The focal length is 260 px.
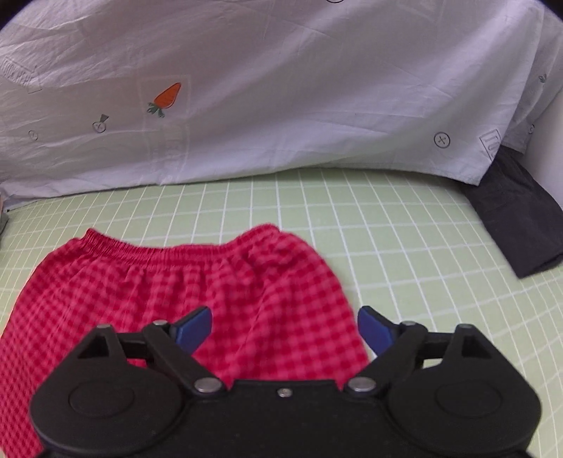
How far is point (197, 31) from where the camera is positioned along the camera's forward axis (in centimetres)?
23.2

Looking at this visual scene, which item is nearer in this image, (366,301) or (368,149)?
(366,301)

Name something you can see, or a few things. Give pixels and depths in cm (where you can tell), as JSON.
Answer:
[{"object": "green grid mat", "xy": [387, 225], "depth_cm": 33.9}, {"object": "dark folded garment", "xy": [517, 218]}]

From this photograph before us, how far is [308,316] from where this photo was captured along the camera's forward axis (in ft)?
0.797

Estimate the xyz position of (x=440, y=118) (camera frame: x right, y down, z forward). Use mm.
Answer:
(229, -192, 312)

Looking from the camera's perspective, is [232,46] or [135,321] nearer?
[135,321]

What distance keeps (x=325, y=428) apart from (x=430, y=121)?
40.4 cm

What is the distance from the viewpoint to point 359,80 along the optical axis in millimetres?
295

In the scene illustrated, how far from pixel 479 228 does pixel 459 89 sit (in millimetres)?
219

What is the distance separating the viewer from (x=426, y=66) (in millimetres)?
262

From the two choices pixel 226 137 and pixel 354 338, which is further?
pixel 226 137

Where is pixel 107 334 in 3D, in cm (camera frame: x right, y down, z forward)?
(-6.4, 3.1, 7.4)

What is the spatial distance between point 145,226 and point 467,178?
0.512 meters

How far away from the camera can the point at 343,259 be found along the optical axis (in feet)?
0.985

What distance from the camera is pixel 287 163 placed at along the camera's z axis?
381 mm

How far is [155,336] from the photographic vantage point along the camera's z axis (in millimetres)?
80

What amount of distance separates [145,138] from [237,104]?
0.164m

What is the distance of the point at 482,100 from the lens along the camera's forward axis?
272 millimetres
